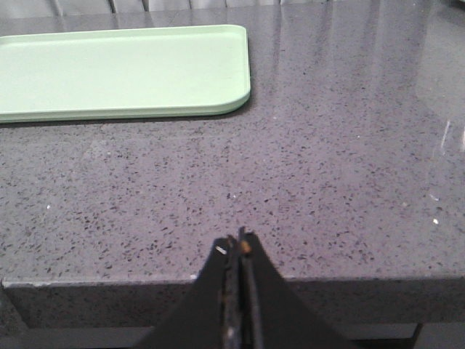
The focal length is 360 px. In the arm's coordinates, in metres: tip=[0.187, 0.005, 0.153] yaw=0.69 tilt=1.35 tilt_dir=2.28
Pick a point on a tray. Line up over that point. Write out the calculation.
Tray: at (178, 70)
Going straight down, the gripper lands at: (249, 347)
Error right in the image ≈ -0.066 m
Error up in the image ≈ 0.315 m
Image right, in the arm's axes = (cos(yaw), sin(yaw)) = (cos(0.69), sin(0.69)) = (0.771, 0.637)
Image up, in the arm's axes = (-sin(yaw), cos(yaw)) = (-0.637, 0.771)
Move = error right × image right + error up × image up = -0.066 × (0.771, 0.637) + 0.315 × (-0.637, 0.771) = (-0.252, 0.201) m
Goal = tip + move = (0.187, 0.005) + (-0.252, 0.201) = (-0.065, 0.206) m
Length of the move = √((-0.252)² + 0.201²) = 0.322 m
Lined up already (within 0.02 m)? 0.322 ≥ 0.02, so no
